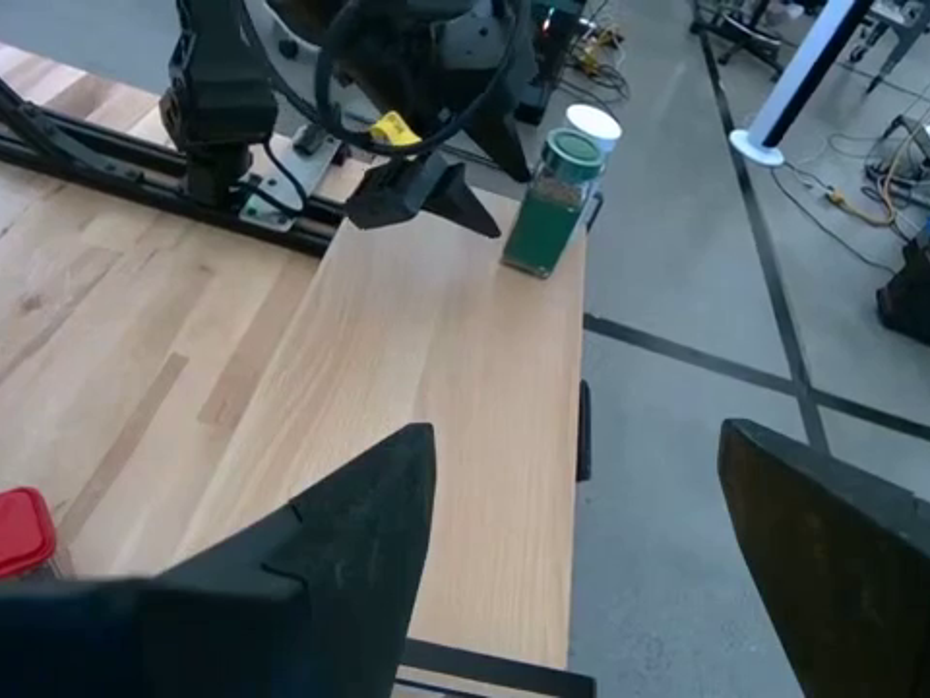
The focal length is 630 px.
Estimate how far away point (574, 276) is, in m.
0.53
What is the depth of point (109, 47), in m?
2.06
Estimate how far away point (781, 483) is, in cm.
8.4
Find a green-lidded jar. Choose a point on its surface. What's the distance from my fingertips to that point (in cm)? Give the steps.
Where the fingertips would meet: pixel (578, 453), depth ≈ 10.9 cm
Green-lidded jar: pixel (572, 158), depth ≈ 44.4 cm
Ahead = object depth - fingertip depth = 44.4 - 10.9 = 33.5 cm
Right of the fingertips ≈ 2.9 cm
Down from the fingertips ≈ -15.1 cm
Total distance = √(ahead² + right² + down²) = √(33.5² + 2.9² + (-15.1)²) = 36.9 cm
